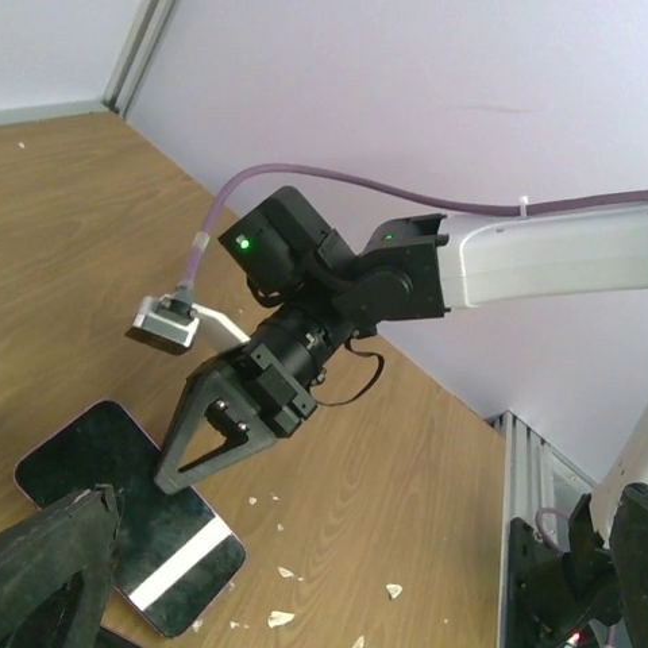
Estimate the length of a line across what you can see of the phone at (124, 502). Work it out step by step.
True size ≈ 14.3 cm
Opposite edges: (57, 433), (215, 597)
Size in the image = √((215 - 57)² + (597 - 433)²) = 228 px
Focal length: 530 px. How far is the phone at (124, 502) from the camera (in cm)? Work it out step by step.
Distance from the camera = focal length · true size / size in the image = 530 · 14.3 / 228 = 33.2 cm
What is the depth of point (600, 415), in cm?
77.7
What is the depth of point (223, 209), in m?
0.699
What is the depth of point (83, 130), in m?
0.621
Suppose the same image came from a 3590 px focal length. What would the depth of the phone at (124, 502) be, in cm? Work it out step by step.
Distance from the camera = focal length · true size / size in the image = 3590 · 14.3 / 228 = 225.2 cm
